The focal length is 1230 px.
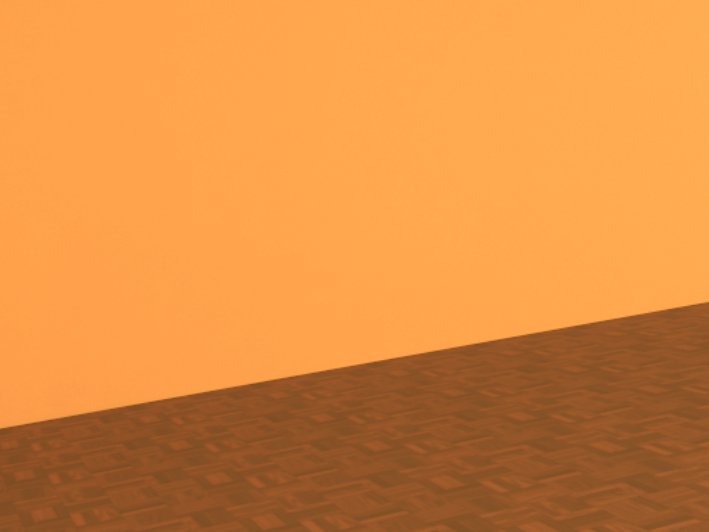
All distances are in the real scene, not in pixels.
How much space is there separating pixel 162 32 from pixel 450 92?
107 cm

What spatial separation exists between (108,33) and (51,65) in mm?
214

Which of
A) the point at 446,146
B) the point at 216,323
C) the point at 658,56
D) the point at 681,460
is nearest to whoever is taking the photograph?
the point at 681,460

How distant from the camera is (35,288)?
3951 millimetres

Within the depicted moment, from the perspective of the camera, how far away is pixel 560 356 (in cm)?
410

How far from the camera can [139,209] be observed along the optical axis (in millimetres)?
4055

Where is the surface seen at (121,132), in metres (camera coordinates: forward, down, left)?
(4.02, -0.44, 0.77)

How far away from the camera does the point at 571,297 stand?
4655mm

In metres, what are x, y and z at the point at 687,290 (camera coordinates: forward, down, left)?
(4.84, 0.09, -1.30)

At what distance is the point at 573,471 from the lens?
277 cm

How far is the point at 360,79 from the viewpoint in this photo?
169 inches

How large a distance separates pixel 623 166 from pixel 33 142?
221cm

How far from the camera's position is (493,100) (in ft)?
14.8

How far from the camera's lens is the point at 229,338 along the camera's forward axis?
13.7 feet

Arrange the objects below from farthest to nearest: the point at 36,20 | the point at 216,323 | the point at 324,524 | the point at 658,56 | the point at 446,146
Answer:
the point at 658,56 > the point at 446,146 > the point at 216,323 > the point at 36,20 > the point at 324,524

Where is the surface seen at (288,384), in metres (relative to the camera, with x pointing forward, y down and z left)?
(4.14, 0.39, 0.22)

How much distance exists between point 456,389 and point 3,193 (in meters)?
1.55

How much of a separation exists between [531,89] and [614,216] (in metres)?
0.60

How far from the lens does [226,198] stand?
4.16 m

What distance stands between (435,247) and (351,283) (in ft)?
1.14

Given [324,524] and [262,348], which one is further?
[262,348]

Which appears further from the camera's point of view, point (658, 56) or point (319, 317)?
point (658, 56)

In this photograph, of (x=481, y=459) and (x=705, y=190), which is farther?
(x=705, y=190)
